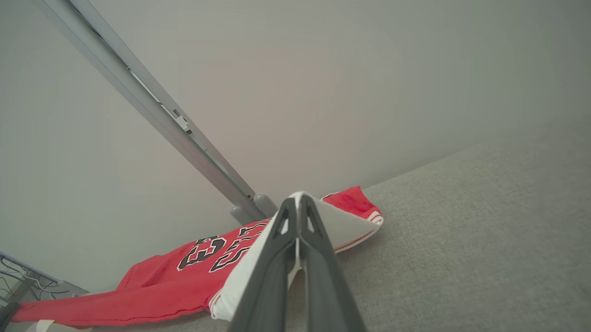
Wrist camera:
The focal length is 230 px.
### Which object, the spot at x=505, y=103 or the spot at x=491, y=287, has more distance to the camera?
the spot at x=505, y=103

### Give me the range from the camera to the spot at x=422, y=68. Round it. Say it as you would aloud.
thirty-three centimetres

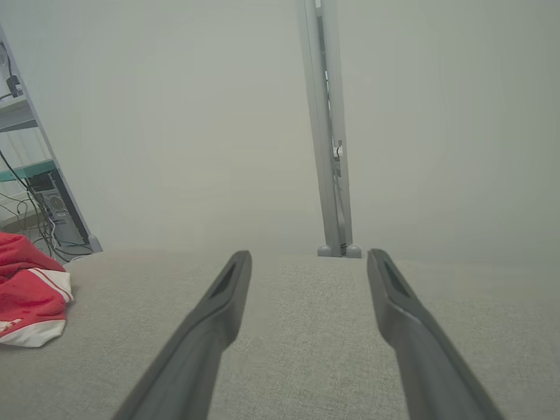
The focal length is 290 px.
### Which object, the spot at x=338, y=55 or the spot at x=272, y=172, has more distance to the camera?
the spot at x=272, y=172

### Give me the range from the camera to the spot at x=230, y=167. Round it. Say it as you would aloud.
seventy-six centimetres

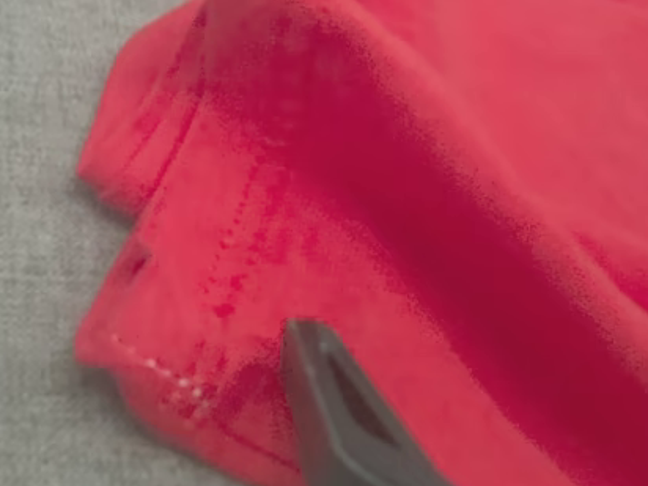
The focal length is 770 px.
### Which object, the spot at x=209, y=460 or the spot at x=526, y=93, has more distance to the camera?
the spot at x=526, y=93

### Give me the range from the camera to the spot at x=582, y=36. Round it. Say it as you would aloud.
twenty-one centimetres

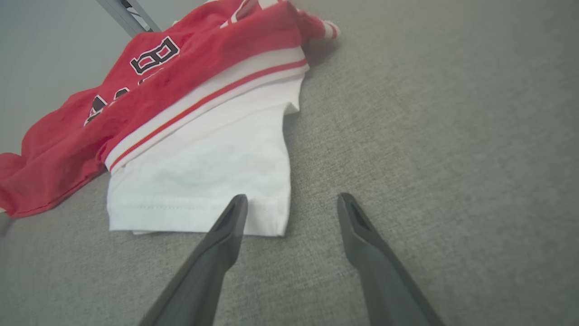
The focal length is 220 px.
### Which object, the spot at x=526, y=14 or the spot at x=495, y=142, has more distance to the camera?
the spot at x=526, y=14

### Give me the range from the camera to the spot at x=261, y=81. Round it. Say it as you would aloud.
thirteen centimetres

